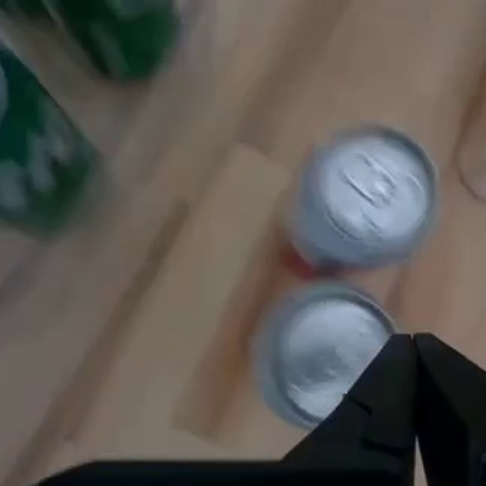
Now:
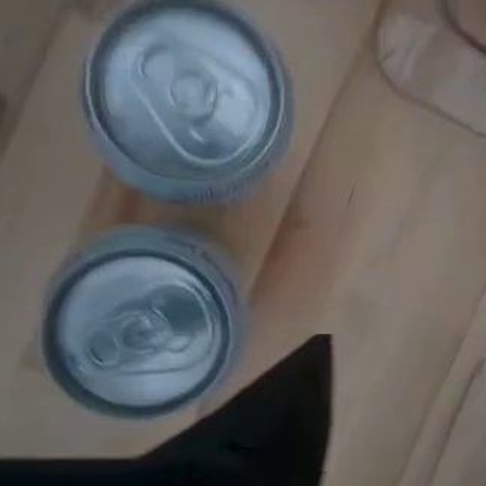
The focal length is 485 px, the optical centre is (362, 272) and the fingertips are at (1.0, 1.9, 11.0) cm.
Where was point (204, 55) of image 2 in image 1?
[388, 165]
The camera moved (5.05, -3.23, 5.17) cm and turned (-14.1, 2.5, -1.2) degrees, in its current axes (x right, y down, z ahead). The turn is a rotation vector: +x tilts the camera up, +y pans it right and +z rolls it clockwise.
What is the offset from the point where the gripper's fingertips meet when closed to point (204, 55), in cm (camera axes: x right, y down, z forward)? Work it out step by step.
Match in image 1: (388, 165)
Lens distortion: small
Corrected for the turn = (388, 165) rotated by (14.1, -2.5, 1.2) degrees = (372, 30)
Parallax in x = 372 - 204 = 168 px
Pixels from centre = 372 - 362 = 10 px
Depth = (focal length * move right - pixels from centre * move ahead) / parallax = (485 * 5.05 - 10 * 5.17) / 168 = (2449.25 - 51.7) / 168 = 2397.55 / 168 = 14.3 cm
Right of the camera = (x - centre x) * depth / focal length = (204 - 362) * 14.3 / 485 = -4.7 cm
Down from the camera = (y - centre y) * depth / focal length = (55 - 272) * 14.3 / 485 = -6.4 cm
Offset = (right, down, depth) - fingertips = (-4.7, -6.4, 14.3) - (1.0, 1.9, 11.0) = (-5.7, -8.3, 3.3) cm
Between the fingers? no
